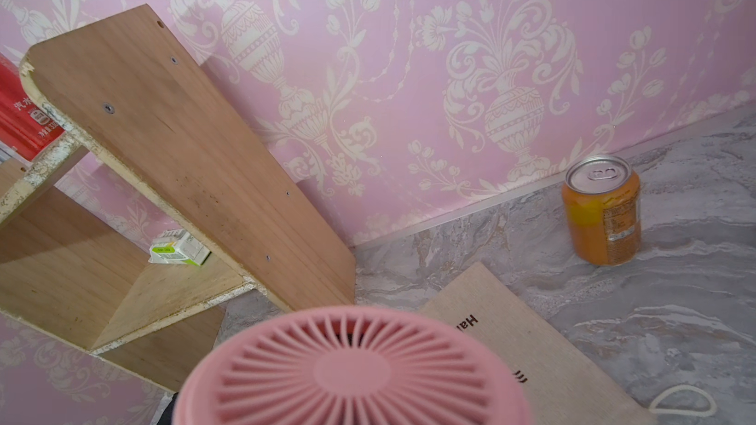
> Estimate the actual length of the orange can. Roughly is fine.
119 millimetres.
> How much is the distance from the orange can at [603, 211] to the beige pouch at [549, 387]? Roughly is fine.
180 millimetres.
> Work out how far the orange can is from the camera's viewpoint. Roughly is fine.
313 millimetres.
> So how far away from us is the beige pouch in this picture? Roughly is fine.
328 millimetres.
